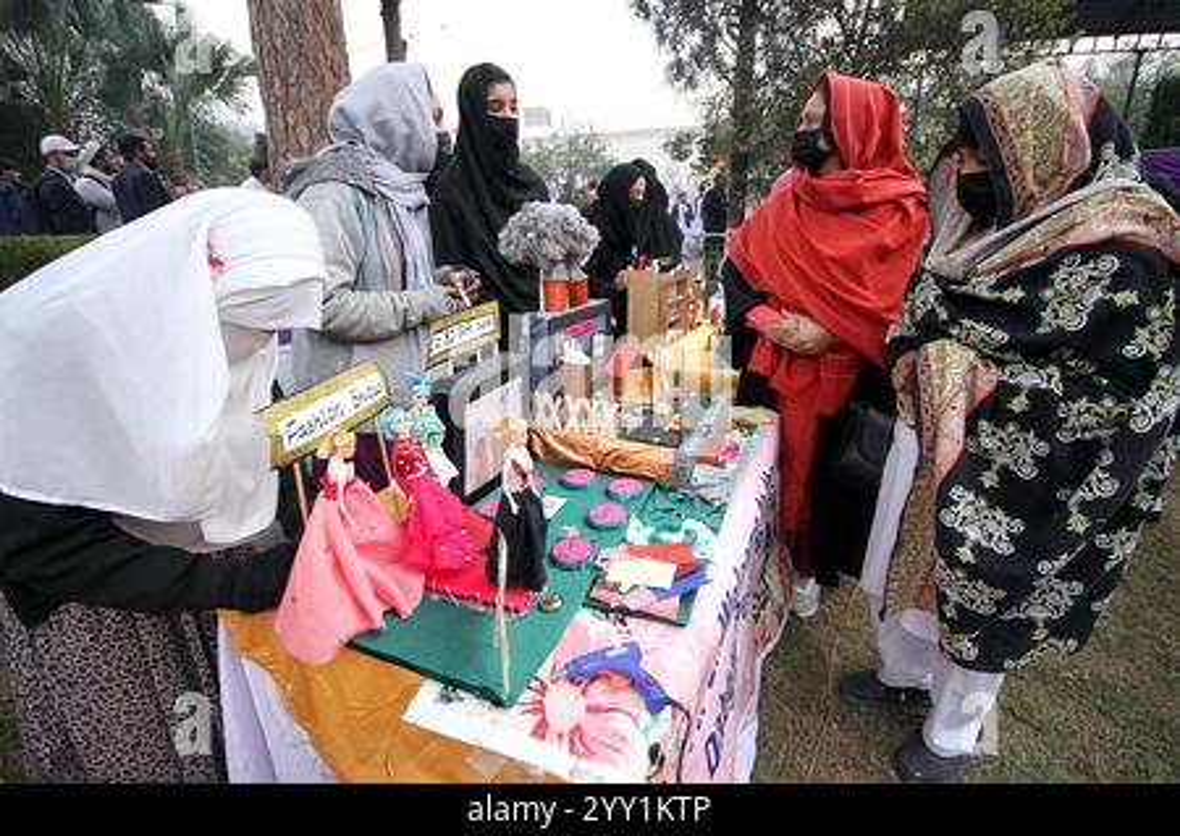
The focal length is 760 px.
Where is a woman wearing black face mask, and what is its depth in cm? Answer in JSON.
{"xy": [827, 300], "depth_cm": 202.0}
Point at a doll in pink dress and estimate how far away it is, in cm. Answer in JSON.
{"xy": [344, 564], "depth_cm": 114.9}
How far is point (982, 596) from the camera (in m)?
1.578
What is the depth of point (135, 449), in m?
1.076
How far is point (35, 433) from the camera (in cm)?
107.0
